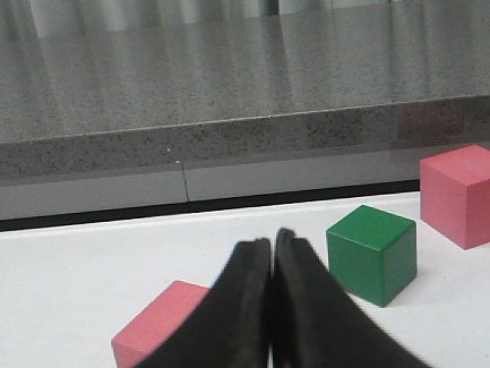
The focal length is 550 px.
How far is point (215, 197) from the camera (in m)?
0.579
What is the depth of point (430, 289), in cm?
42.0
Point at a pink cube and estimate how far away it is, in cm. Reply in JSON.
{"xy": [472, 186], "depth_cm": 44.1}
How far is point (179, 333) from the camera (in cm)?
8.1
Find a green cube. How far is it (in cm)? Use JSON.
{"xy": [372, 242], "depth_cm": 39.7}
